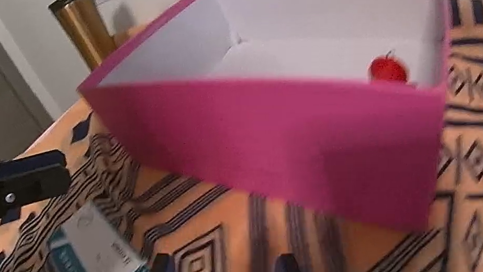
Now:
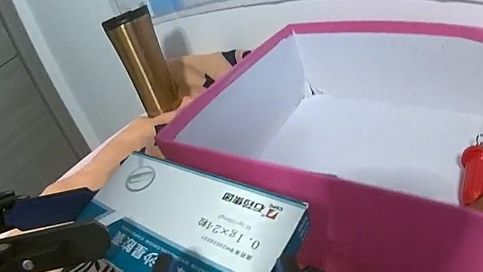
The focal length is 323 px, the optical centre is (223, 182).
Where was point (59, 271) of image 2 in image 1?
[19, 226]
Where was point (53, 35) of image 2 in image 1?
[16, 28]
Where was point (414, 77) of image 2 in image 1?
[327, 11]
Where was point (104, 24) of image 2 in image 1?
[51, 7]
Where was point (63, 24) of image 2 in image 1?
[23, 16]
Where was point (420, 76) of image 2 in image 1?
[334, 8]
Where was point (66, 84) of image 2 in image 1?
[33, 73]
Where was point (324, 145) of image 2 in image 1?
hidden
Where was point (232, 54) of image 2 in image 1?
hidden
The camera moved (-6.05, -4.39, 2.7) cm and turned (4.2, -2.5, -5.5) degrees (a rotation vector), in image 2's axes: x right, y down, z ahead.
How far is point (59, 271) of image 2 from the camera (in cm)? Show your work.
Same point in image 1: (19, 226)
Lens distortion: too large to triangulate
Estimated depth ~ 32.8 cm
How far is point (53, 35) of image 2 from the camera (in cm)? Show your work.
Same point in image 1: (16, 28)
Lens distortion: too large to triangulate
Estimated depth ~ 106.7 cm
